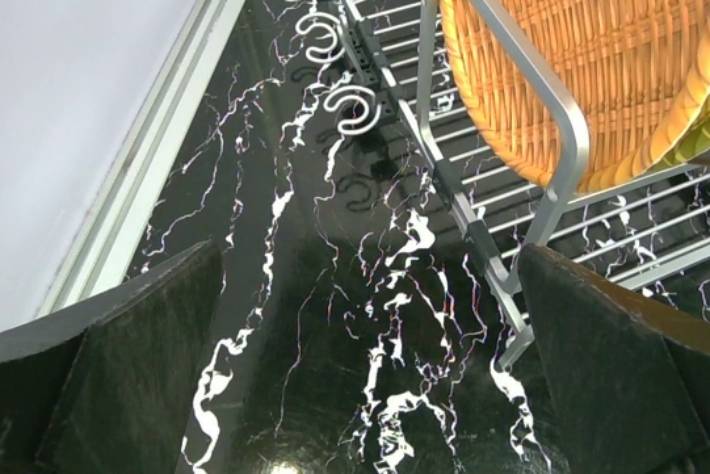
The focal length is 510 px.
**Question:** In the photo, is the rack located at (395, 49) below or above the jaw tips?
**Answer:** Above

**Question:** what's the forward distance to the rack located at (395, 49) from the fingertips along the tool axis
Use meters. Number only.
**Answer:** 0.393

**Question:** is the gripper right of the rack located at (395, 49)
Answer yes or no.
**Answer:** No

